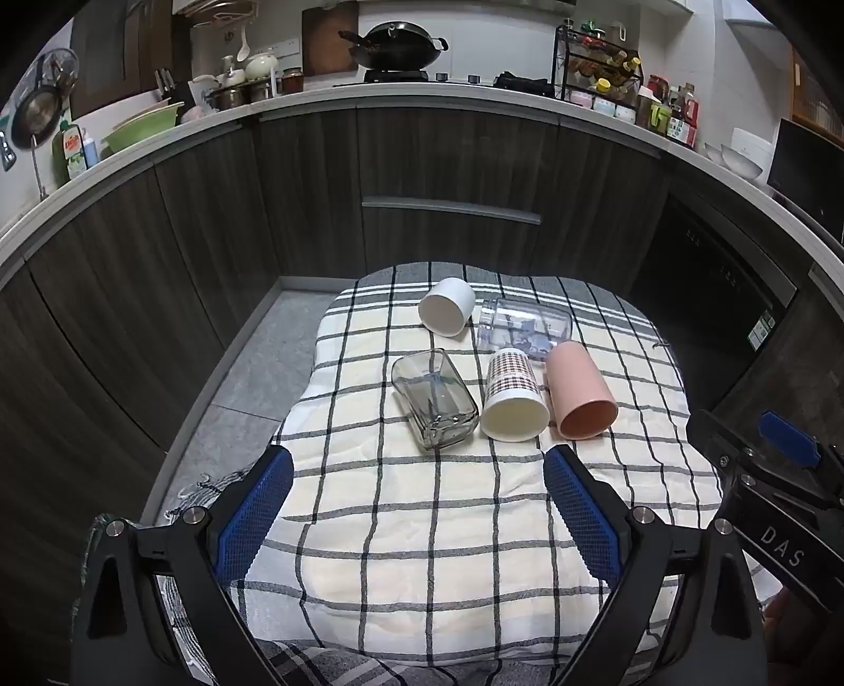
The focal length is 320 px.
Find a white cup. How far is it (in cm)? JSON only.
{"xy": [447, 306], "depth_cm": 42.1}
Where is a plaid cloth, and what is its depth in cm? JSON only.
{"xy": [396, 555], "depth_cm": 25.7}
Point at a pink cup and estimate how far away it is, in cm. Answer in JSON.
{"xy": [581, 399], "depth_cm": 30.7}
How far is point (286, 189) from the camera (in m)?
0.96
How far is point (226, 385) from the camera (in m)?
0.98
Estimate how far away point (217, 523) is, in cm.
6.1
